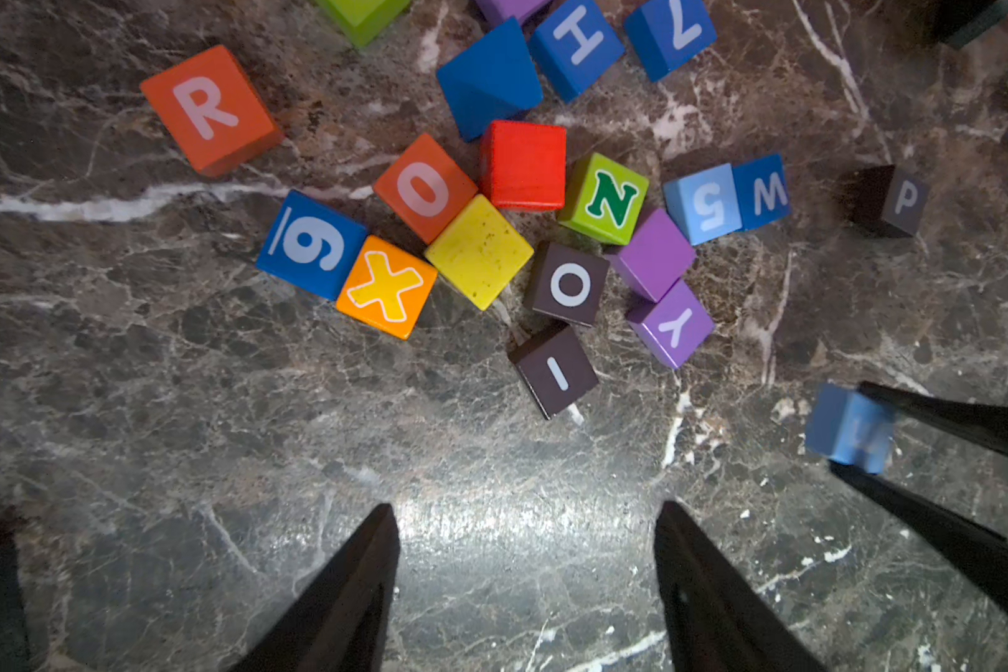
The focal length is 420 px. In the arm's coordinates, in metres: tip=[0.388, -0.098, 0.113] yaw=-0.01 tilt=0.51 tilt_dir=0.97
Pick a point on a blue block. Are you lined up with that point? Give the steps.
Blue block: pixel (312, 247)
Where the gripper would land: (461, 396)
Gap right in the picture ~ -0.056 m
Gap up in the picture ~ 0.061 m
Picture right, in the arm's axes = (cos(yaw), sin(yaw)) = (cos(-0.01), sin(-0.01)) = (1.000, -0.010)
Picture up, in the arm's axes = (-sin(yaw), cos(yaw)) = (0.010, 1.000)
Move = gap right * picture right + gap up * picture up = -0.056 * (1.000, -0.010) + 0.061 * (0.010, 1.000) = (-0.055, 0.062) m
Target = tip + move = (0.388, -0.098) + (-0.055, 0.062) = (0.333, -0.036) m
Distance to move = sqrt((-0.055)**2 + 0.062**2) = 0.083 m
Lined up (within 0.02 m)? 0.083 >= 0.02, so no
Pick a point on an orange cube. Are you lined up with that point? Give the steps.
Orange cube: pixel (424, 185)
Where the gripper would land: (461, 396)
Gap right in the picture ~ -0.016 m
Gap up in the picture ~ 0.084 m
Picture right, in the arm's axes = (cos(yaw), sin(yaw)) = (cos(-0.01), sin(-0.01)) = (1.000, -0.010)
Picture up, in the arm's axes = (-sin(yaw), cos(yaw)) = (0.010, 1.000)
Move = gap right * picture right + gap up * picture up = -0.016 * (1.000, -0.010) + 0.084 * (0.010, 1.000) = (-0.015, 0.084) m
Target = tip + move = (0.388, -0.098) + (-0.015, 0.084) = (0.373, -0.014) m
Distance to move = sqrt((-0.015)**2 + 0.084**2) = 0.085 m
Lined up (within 0.02 m)? 0.085 >= 0.02, so no
